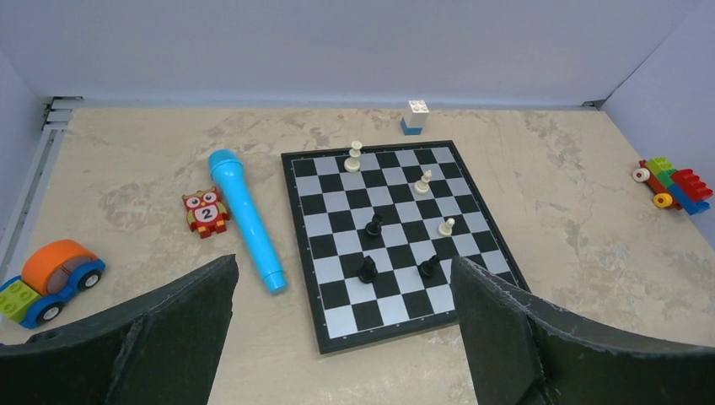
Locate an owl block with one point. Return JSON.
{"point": [204, 212]}
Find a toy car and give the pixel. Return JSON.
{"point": [51, 273]}
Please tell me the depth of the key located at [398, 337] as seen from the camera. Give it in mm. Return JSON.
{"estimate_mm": null}
